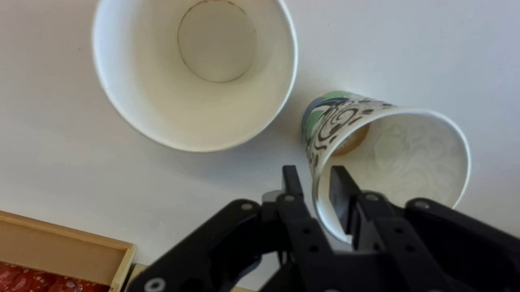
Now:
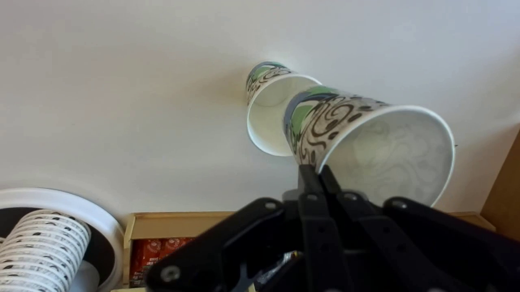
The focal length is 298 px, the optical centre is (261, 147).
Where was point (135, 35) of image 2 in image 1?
out of view
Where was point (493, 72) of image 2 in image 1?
out of view
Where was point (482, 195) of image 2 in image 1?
out of view
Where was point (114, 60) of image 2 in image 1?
out of view
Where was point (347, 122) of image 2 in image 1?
moved
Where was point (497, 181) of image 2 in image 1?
out of view
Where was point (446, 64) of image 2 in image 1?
[505, 97]
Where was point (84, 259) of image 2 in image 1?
out of view
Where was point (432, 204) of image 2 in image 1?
moved
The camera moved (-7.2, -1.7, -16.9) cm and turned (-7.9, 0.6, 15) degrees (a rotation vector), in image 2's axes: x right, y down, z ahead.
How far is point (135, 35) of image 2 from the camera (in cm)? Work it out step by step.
Same point in image 1: out of view, so can't triangulate
Depth by eye ≈ 33.4 cm
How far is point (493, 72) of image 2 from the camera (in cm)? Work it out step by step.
Same point in image 1: out of view, so can't triangulate
Depth by eye ≈ 45.4 cm
